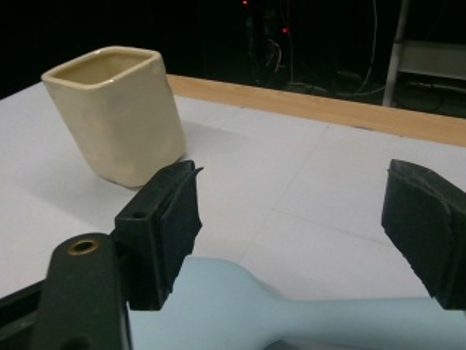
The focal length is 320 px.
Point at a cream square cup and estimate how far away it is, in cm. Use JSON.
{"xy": [117, 113], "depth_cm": 25.0}
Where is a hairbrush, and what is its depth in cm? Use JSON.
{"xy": [300, 312], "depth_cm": 16.8}
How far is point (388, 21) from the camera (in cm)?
139.3
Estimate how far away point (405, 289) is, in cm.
20.3
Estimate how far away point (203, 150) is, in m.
0.344
